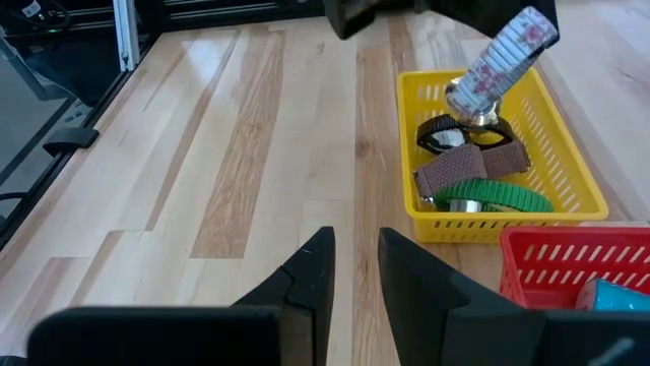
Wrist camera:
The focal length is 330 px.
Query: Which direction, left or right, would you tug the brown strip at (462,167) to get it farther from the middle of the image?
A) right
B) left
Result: A
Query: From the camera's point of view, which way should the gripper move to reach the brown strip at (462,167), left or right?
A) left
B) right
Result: B
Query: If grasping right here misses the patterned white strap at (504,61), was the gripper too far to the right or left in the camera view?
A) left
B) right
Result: A
